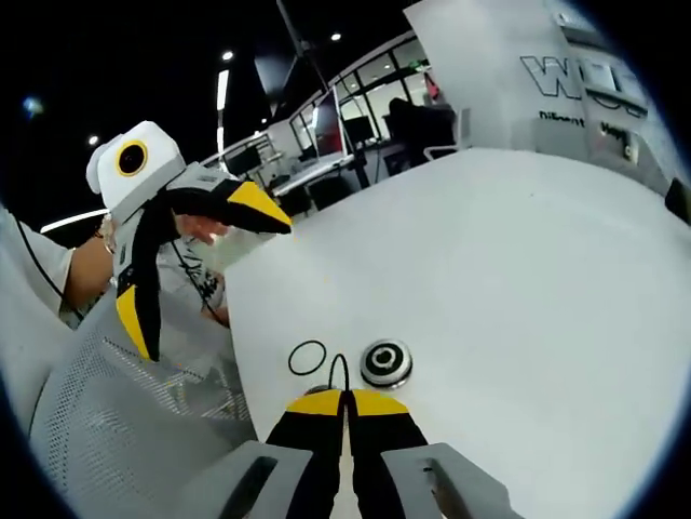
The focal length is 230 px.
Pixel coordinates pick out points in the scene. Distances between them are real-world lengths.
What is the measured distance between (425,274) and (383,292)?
5.6 centimetres

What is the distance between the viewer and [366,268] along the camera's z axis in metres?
0.314

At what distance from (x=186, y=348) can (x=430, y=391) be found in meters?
0.293

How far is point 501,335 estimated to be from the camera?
163mm

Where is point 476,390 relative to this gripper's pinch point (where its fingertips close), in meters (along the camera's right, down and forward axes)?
(0.093, 0.026, 0.011)

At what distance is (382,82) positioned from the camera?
8.910 feet

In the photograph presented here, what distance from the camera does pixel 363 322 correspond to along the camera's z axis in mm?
236

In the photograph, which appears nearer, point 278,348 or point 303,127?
point 278,348

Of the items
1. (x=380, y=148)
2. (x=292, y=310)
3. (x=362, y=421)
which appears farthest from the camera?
(x=380, y=148)

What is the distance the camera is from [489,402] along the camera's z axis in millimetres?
124

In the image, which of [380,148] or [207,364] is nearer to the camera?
[207,364]

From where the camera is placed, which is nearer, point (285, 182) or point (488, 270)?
point (488, 270)

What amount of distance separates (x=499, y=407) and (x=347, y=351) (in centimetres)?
14.6

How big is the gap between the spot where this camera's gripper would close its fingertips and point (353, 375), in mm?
68

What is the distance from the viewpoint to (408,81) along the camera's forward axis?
2.436m

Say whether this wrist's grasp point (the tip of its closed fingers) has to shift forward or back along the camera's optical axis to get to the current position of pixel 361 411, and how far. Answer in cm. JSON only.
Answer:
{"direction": "back", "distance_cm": 4.8}

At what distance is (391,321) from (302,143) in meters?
5.716

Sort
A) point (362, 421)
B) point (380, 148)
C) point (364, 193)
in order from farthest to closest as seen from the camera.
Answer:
point (380, 148) > point (364, 193) > point (362, 421)

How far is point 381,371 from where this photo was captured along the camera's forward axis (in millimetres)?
162

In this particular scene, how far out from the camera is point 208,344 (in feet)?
0.891

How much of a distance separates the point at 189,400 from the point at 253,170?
3665mm

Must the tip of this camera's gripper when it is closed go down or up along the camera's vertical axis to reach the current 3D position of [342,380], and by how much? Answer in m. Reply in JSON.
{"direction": "down", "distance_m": 0.031}

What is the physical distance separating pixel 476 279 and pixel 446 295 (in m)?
0.043

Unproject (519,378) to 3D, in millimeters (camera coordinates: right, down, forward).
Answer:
(132, 80, 126)

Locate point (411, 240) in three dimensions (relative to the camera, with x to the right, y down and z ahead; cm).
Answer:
(9.6, -5.1, 33.5)

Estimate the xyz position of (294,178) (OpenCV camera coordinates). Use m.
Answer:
(-0.189, -0.334, 0.735)

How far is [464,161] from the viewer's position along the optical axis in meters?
0.647
